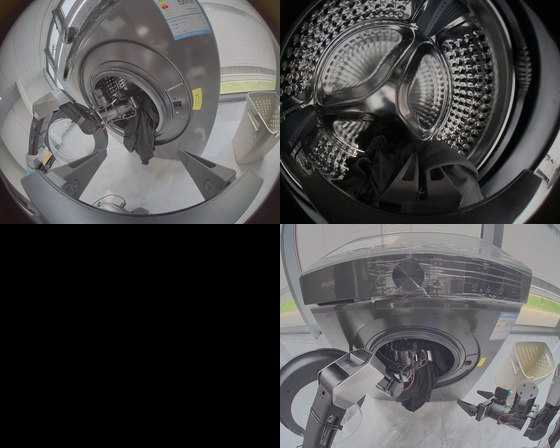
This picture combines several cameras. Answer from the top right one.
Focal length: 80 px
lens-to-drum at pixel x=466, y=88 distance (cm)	21.6
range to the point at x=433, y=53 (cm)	22.9
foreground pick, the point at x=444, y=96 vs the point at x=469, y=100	point at x=469, y=100
